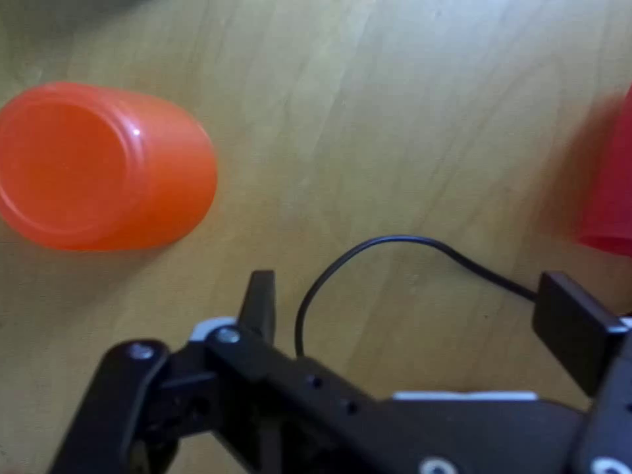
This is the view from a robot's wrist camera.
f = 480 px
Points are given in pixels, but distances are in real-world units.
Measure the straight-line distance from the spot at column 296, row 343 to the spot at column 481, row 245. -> about 4.4 inches
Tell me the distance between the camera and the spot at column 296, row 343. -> about 10.1 inches
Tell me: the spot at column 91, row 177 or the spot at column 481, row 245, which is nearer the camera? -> the spot at column 91, row 177
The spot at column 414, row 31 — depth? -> about 9.6 inches
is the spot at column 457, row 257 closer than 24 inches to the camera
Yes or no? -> yes
